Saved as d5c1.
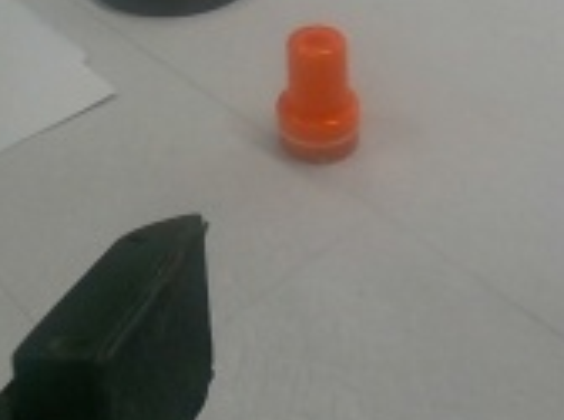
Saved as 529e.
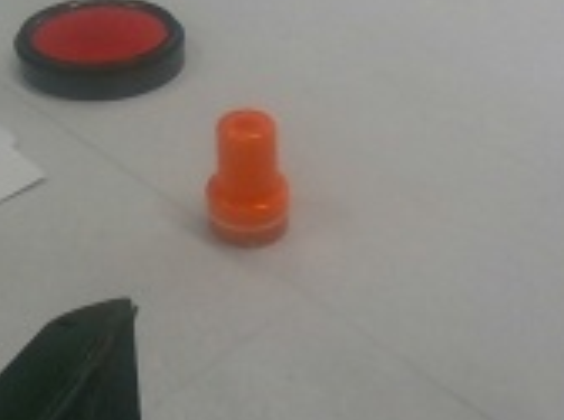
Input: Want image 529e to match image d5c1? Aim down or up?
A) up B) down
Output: B
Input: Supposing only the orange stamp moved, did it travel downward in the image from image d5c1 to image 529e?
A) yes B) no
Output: A
